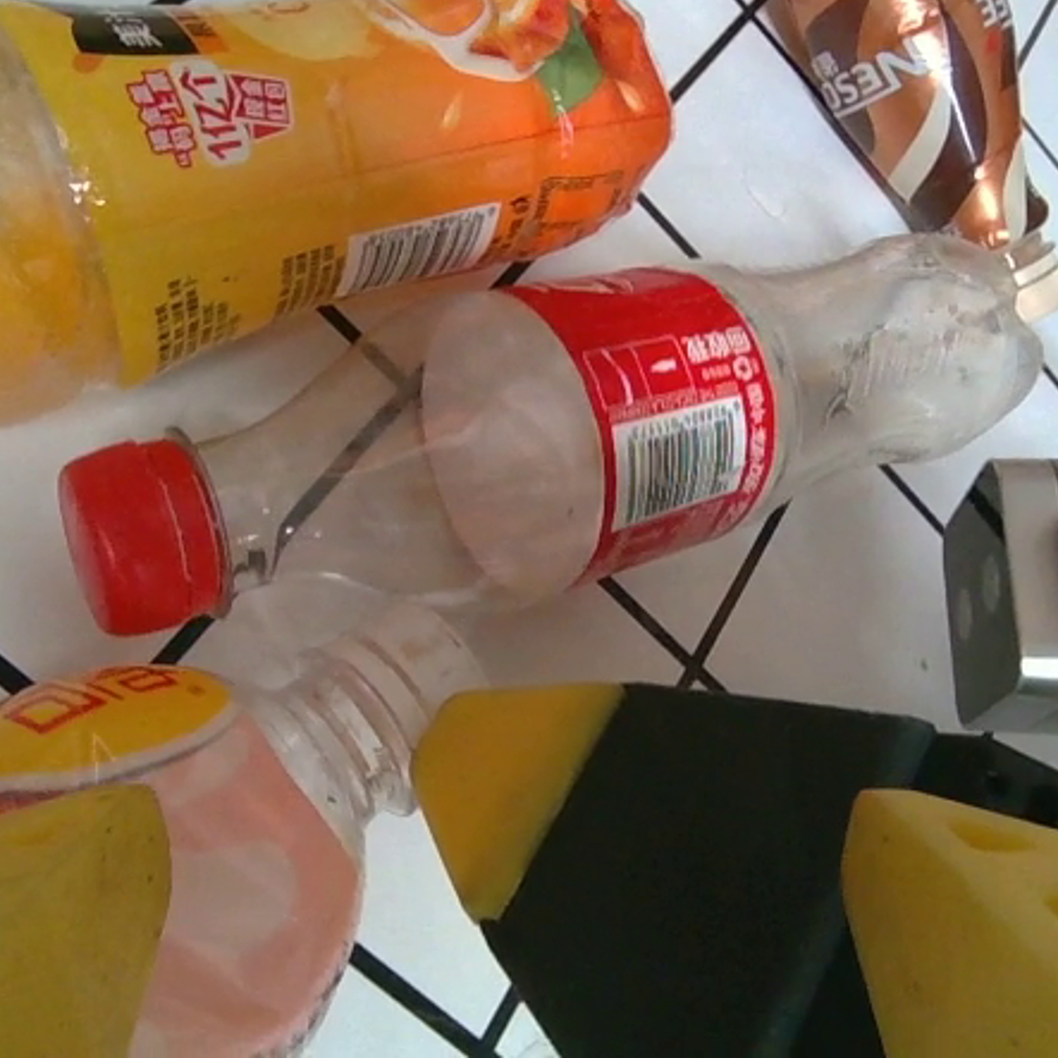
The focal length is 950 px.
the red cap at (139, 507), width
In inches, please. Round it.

roughly 1 inch

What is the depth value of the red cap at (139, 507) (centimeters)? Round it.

roughly 14 centimeters

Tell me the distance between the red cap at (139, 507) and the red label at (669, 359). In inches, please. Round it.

roughly 4 inches

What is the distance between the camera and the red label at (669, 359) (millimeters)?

roughly 176 millimeters

